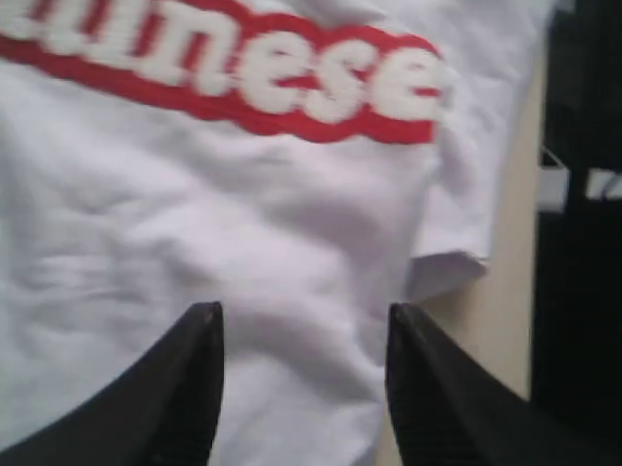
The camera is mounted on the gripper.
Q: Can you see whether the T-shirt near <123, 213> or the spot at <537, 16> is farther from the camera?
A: The spot at <537, 16>
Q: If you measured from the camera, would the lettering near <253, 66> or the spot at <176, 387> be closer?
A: The spot at <176, 387>
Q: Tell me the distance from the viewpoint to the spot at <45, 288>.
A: Roughly 9 in
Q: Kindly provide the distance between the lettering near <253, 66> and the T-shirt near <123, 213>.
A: Roughly 4 in
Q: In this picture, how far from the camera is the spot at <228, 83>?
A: Roughly 10 in
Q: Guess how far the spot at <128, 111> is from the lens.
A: Roughly 9 in
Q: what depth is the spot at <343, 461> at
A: Roughly 10 in
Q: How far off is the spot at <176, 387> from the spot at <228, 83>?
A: Roughly 7 in
